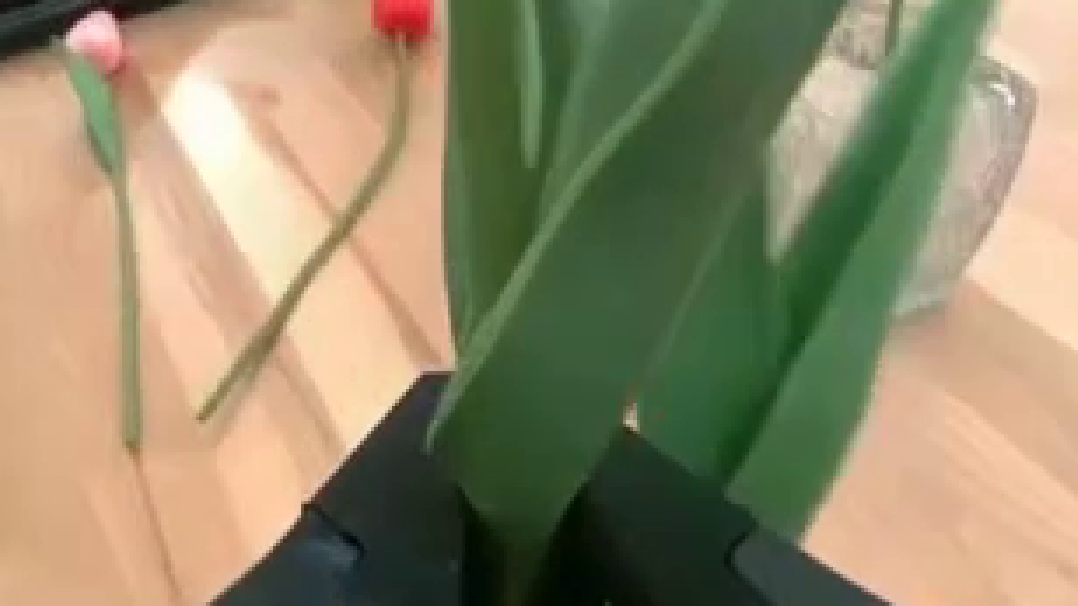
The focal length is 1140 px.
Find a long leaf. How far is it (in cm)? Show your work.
Pixel: (652, 187)
Edge pixels: (609, 11), (787, 103)
Size in pixels = √((787 - 609)² + (103 - 11)²) = 200 px
True size ≈ 1.4 cm
Depth = focal length × true size / size in pixels = 1140 × 1.4 / 200 = 8.0 cm
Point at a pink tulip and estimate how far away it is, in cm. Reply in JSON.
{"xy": [92, 36], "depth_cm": 64.2}
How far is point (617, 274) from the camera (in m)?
0.08
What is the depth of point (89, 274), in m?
0.51
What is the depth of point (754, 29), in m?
0.07
